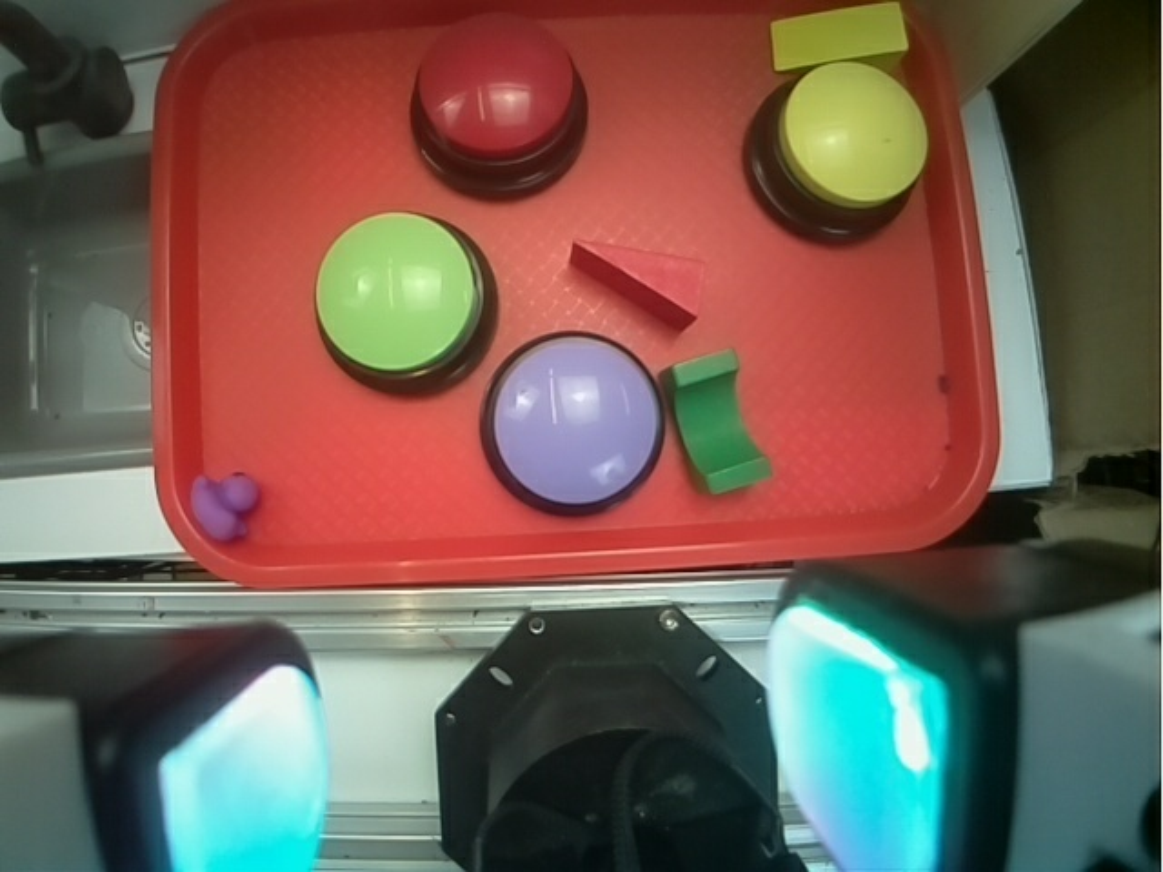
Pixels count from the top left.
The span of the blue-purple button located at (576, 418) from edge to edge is 8.1 centimetres.
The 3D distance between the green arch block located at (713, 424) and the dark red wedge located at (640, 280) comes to 7.5 centimetres.
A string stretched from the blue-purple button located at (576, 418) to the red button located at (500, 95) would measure 15.3 centimetres.
